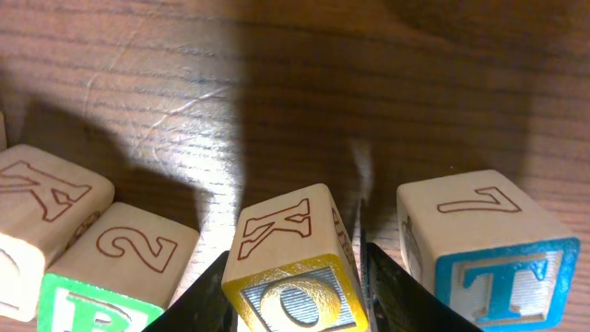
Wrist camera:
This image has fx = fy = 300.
How far is the cube @ (490, 250) displaced sideways from the gripper fingers in millimetres? No need to be exact.
Answer: Roughly 43mm to the right for the cube @ (490, 250).
In this picture, how far from the camera is the cube @ (490, 250) in millimetres? No need to be exact.
Answer: 64mm, roughly.
If you want to line up with the green block @ (80, 308), is it a left or a right move?
Answer: It's left for the green block @ (80, 308).
